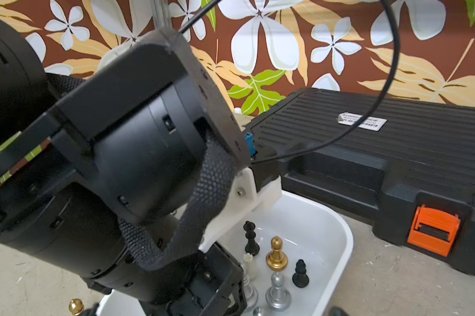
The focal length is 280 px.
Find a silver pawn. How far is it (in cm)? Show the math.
Position in the image: (278, 296)
Opposite edges: (270, 277), (282, 310)
Span in pixels = √((282 - 270)² + (310 - 277)²) = 35 px
True span ≈ 3.6 cm
Depth = focal length · true span / span in pixels = 280 · 3.6 / 35 = 28.8 cm
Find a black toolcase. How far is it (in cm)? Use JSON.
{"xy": [442, 176], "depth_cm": 30.4}
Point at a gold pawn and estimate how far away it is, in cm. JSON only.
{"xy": [275, 260], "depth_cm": 32.2}
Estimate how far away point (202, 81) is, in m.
0.120
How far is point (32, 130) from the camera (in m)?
0.107
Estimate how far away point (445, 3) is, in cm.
41.5
